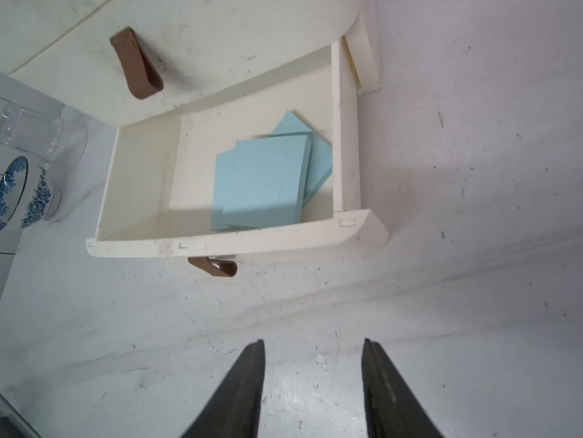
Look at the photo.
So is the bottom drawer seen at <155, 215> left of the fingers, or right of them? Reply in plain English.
Relative to the gripper, the bottom drawer seen at <155, 215> is on the left.
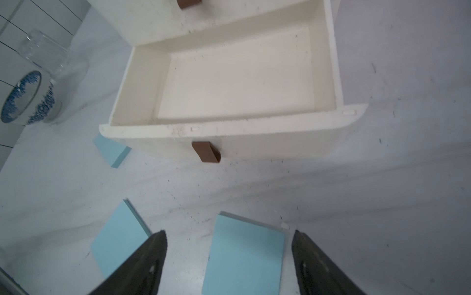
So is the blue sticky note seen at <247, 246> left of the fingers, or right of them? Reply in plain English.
Relative to the gripper, the blue sticky note seen at <247, 246> is on the right.
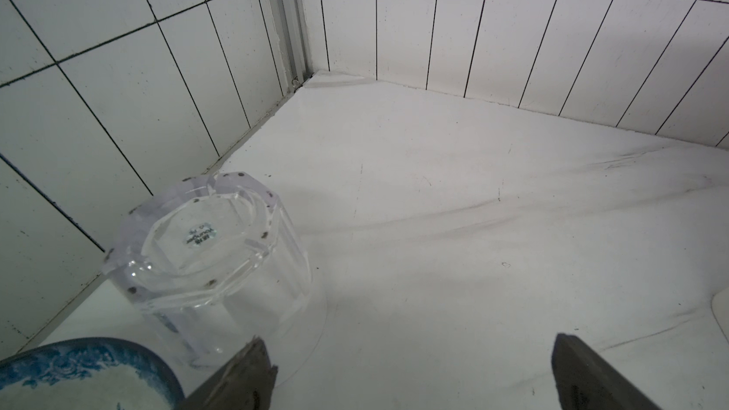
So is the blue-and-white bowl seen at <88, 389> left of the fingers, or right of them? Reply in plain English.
Relative to the gripper, the blue-and-white bowl seen at <88, 389> is on the left.
